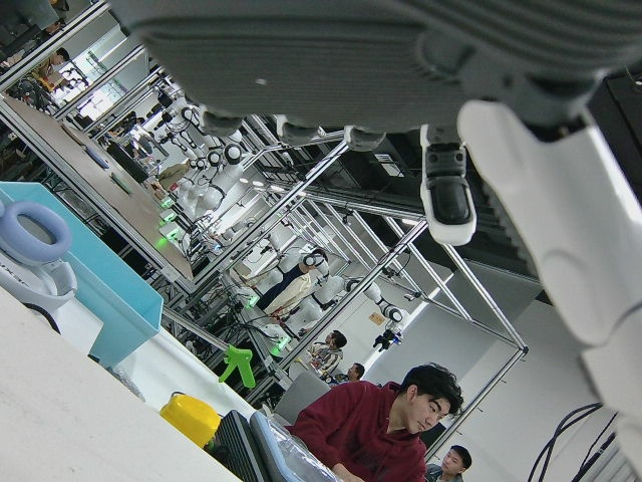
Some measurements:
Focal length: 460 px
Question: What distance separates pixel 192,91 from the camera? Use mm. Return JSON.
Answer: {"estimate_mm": 95}

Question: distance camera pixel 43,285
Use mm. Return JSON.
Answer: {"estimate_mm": 621}

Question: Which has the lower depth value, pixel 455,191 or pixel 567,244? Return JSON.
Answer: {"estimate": "pixel 567,244"}

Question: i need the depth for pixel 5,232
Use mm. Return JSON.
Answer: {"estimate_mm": 589}

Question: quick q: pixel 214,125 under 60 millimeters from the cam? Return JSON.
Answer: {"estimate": false}

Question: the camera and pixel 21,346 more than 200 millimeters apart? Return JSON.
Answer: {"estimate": true}

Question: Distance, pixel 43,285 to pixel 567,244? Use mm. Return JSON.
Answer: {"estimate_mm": 686}

